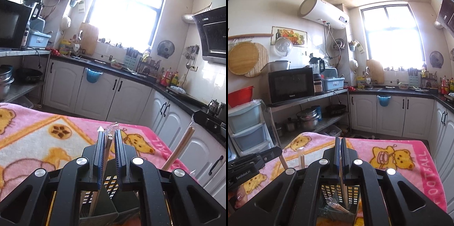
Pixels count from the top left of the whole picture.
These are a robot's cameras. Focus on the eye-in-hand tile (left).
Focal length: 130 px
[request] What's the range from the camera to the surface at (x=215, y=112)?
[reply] The surface at (x=215, y=112) sits about 96.2 centimeters away.
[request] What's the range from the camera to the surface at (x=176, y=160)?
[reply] The surface at (x=176, y=160) sits about 51.7 centimeters away.
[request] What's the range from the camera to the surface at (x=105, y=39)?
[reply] The surface at (x=105, y=39) sits about 180.4 centimeters away.
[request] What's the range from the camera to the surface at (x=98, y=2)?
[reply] The surface at (x=98, y=2) sits about 160.3 centimeters away.
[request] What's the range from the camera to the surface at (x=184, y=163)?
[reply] The surface at (x=184, y=163) sits about 75.5 centimeters away.
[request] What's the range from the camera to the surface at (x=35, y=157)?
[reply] The surface at (x=35, y=157) sits about 31.8 centimeters away.
